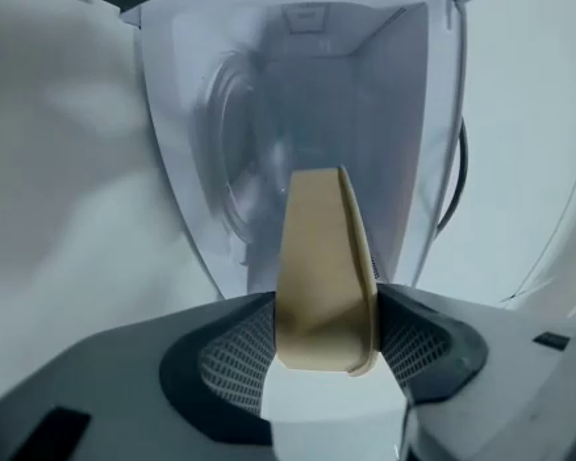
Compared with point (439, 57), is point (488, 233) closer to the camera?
no
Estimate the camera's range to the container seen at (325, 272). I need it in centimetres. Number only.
10.3
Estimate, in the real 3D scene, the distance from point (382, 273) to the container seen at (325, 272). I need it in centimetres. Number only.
17.7
